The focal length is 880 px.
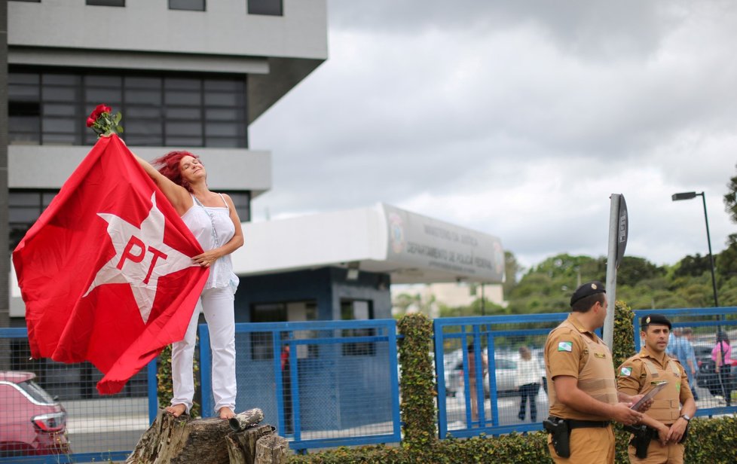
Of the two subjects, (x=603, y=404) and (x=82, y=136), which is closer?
(x=603, y=404)

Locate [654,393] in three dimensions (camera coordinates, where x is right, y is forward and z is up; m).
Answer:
(2.07, 6.36, -1.17)

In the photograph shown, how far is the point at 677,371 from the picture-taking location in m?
7.64

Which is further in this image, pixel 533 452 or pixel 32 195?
pixel 32 195

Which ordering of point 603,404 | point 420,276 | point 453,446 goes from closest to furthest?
point 603,404 → point 453,446 → point 420,276

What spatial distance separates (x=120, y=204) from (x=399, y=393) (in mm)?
5026

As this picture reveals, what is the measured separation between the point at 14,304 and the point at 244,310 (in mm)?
7559

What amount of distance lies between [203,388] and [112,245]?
3461 mm

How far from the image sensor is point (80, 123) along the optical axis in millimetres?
27922

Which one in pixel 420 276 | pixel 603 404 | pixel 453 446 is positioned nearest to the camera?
pixel 603 404

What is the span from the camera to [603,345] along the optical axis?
20.3 feet

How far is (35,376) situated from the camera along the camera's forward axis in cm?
912

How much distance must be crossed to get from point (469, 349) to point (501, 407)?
811 mm

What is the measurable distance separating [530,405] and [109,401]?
507 centimetres

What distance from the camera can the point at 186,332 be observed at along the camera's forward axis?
20.4 feet

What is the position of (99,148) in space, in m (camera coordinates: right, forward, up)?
(-2.00, 6.50, 0.62)

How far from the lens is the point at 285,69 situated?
29062 mm

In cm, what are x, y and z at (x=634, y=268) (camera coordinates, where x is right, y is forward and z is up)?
(1209, 3991, -166)

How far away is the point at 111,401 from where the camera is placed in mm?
9086

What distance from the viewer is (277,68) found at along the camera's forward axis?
28875 mm

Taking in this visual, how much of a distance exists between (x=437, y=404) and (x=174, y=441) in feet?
16.0

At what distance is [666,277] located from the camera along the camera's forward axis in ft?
123

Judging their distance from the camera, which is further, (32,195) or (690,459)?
(32,195)
